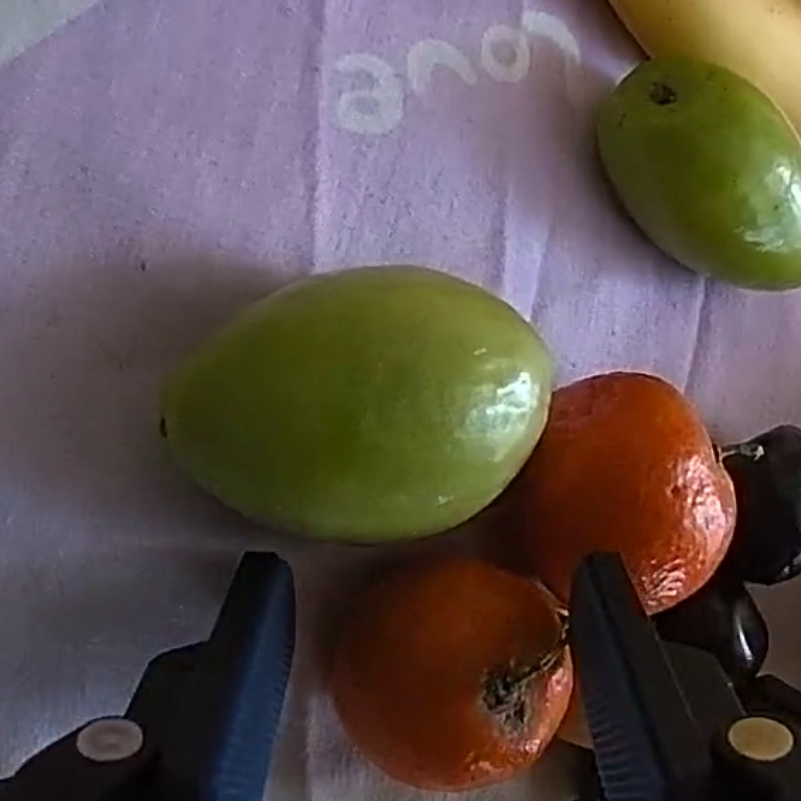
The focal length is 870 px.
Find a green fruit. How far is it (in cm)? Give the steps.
Position in the image: (375, 401)
Endpoints: (163, 404), (548, 404)
Apparent span = 548 - 163 = 385 px
True span ≈ 5.3 cm
Depth = focal length * true span / apparent span = 870 * 5.3 / 385 = 12.0 cm
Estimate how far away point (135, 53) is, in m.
0.127
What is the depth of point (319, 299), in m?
0.113
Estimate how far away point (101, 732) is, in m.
0.079
